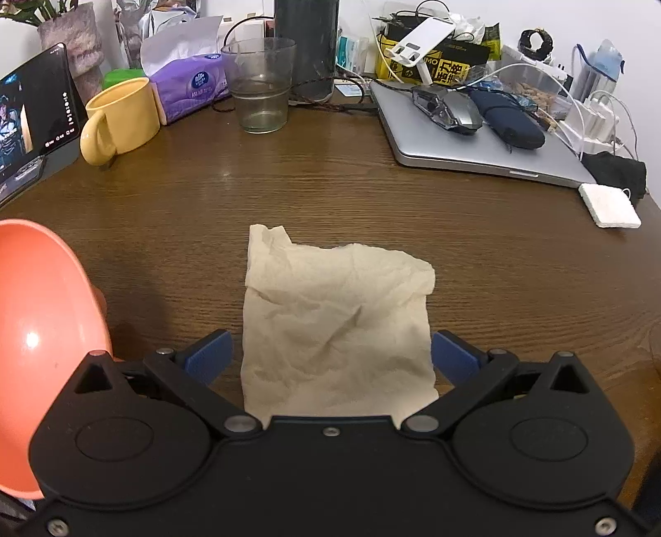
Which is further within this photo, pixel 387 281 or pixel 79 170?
pixel 79 170

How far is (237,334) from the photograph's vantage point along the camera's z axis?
7.44 inches

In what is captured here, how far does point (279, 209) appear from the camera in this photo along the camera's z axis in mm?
262

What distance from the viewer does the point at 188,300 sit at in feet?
0.661

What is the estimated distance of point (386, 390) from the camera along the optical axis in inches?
6.51

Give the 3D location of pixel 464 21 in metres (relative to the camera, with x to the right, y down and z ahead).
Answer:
(0.225, -0.413, 0.366)

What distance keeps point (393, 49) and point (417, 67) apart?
5.1cm

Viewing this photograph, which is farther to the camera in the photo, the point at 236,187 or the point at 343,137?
the point at 343,137

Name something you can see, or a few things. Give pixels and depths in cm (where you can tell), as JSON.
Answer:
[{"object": "crumpled paper towel", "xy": [335, 326], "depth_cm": 18.3}, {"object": "wooden table", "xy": [331, 186], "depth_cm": 28.4}, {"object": "mug", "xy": [124, 116], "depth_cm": 28.6}, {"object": "laptop", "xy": [475, 149], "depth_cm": 31.4}, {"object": "glass", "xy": [260, 85]}]

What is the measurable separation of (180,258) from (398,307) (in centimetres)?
16.9

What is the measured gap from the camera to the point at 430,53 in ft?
1.370

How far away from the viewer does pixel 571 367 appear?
67mm

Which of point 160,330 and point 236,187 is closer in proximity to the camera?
point 160,330

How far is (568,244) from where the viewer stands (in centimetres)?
25.9

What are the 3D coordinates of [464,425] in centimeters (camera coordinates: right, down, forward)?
(2.7, 3.3, 5.2)

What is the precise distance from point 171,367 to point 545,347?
24.1 cm

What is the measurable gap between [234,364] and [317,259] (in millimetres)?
92

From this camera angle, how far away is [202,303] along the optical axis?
7.93 inches
